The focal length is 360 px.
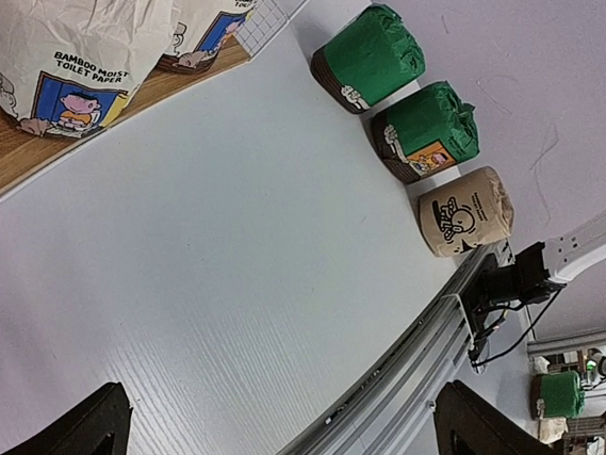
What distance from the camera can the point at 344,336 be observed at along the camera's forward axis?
1.171 ft

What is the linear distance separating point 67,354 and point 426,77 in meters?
0.786

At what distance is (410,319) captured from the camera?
442 mm

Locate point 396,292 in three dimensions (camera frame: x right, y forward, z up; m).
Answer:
(0.117, 0.436, -0.080)

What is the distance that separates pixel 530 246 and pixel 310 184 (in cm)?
37.4

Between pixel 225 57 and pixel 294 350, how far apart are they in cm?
29.4

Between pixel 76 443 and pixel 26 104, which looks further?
pixel 26 104

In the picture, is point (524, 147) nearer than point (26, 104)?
No

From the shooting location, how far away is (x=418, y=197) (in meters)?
0.535

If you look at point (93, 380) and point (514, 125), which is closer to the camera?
point (93, 380)

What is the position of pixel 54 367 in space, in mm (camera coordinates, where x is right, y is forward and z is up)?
(-158, 182, -91)

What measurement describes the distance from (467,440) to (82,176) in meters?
0.270

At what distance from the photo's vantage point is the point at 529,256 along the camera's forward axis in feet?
1.603

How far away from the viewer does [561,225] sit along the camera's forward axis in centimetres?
61.4

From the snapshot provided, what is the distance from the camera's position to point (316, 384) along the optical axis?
12.51 inches

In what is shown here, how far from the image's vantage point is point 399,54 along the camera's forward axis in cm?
38.4

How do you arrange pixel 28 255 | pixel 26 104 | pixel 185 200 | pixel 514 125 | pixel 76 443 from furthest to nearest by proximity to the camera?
pixel 514 125
pixel 185 200
pixel 28 255
pixel 26 104
pixel 76 443

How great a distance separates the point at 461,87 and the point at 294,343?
632mm

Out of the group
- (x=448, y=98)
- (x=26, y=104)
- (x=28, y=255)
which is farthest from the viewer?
(x=448, y=98)

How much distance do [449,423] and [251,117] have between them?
329 mm

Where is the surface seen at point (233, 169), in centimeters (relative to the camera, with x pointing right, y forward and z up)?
(-6.3, 32.2, 5.2)

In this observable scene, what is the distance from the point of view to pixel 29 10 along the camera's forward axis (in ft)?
0.366

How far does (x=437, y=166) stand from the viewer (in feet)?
1.534
